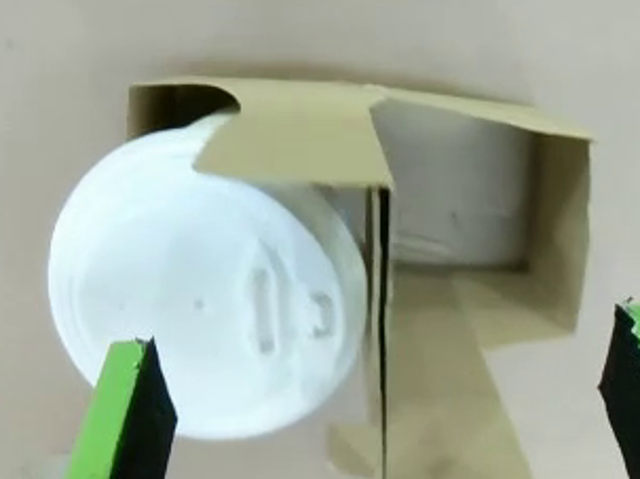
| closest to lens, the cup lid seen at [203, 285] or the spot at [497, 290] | The cup lid seen at [203, 285]. |
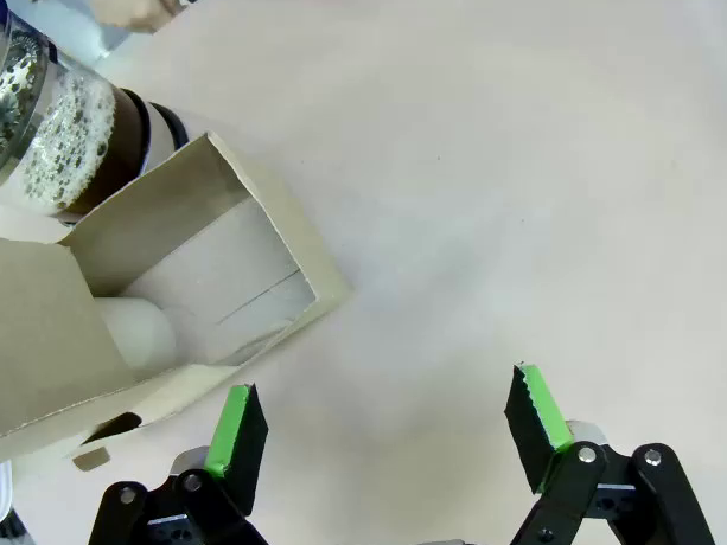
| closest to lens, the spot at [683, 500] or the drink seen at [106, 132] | The spot at [683, 500]. |
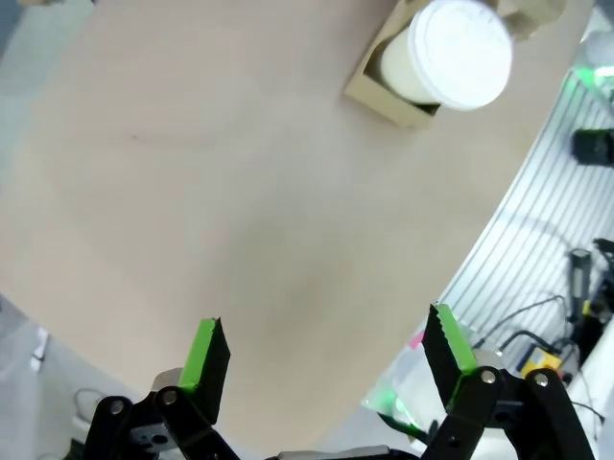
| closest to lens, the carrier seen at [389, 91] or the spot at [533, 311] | The carrier seen at [389, 91]. |
